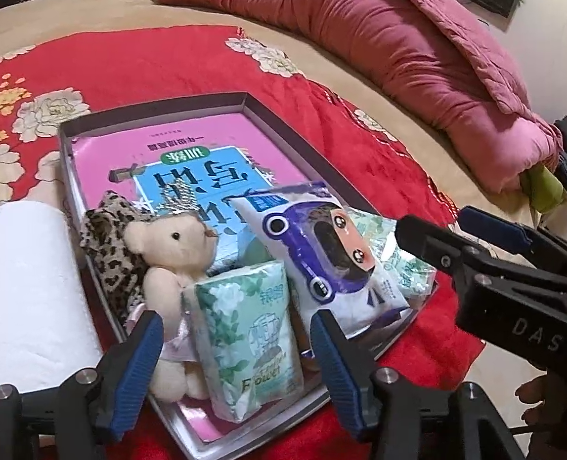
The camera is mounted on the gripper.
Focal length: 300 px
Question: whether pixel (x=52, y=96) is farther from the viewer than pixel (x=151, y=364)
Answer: yes

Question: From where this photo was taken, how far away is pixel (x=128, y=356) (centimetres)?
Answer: 8.1

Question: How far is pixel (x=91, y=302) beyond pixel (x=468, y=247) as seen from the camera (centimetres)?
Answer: 5.2

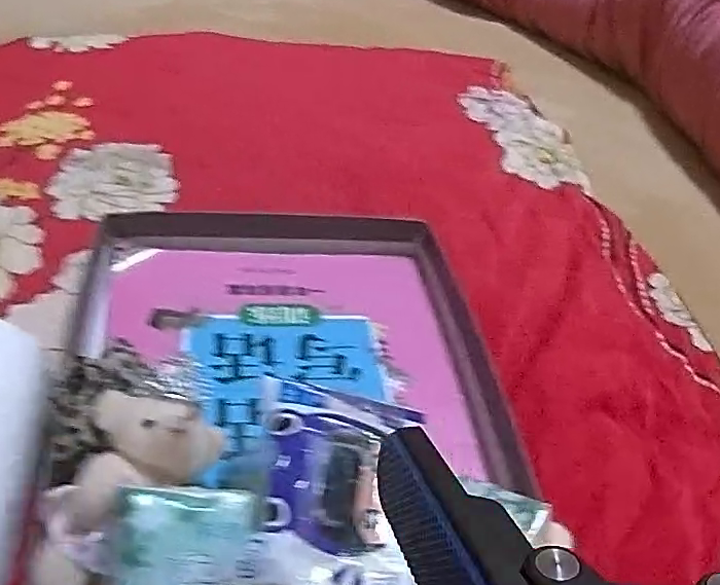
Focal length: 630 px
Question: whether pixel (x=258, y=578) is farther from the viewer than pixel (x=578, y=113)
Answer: no

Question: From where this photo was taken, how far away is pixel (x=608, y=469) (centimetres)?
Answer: 34.0

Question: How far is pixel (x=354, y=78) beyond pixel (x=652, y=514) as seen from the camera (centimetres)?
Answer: 35.6

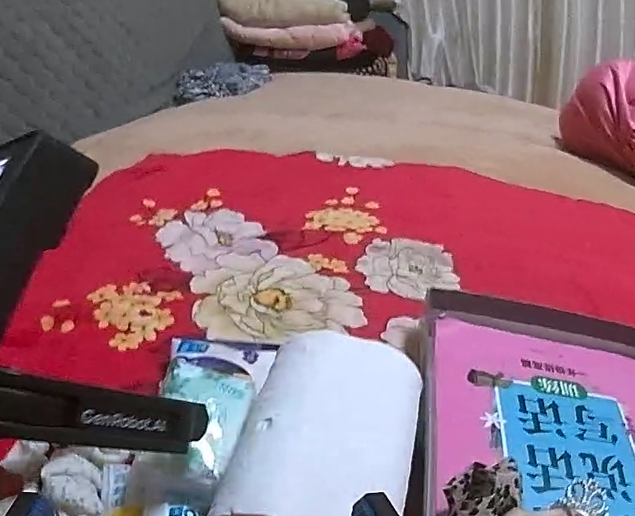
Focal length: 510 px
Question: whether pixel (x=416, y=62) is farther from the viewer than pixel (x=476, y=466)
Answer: yes

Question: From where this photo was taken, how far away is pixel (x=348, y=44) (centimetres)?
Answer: 189.8

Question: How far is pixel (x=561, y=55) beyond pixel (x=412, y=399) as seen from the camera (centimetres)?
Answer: 222.5

